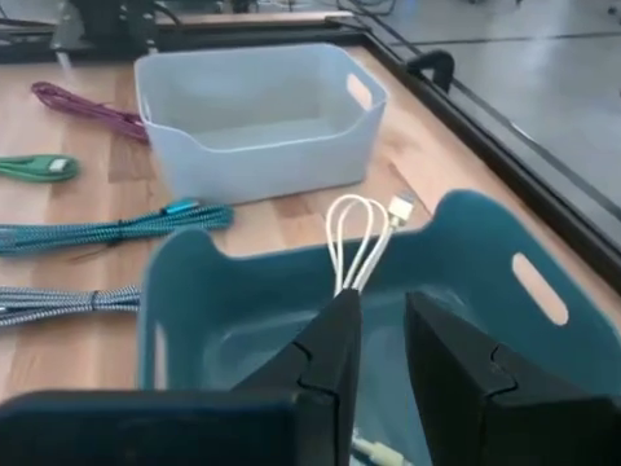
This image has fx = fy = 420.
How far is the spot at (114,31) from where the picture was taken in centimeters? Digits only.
56
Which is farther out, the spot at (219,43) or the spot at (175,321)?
spot at (219,43)
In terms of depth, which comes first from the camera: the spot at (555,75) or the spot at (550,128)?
spot at (550,128)
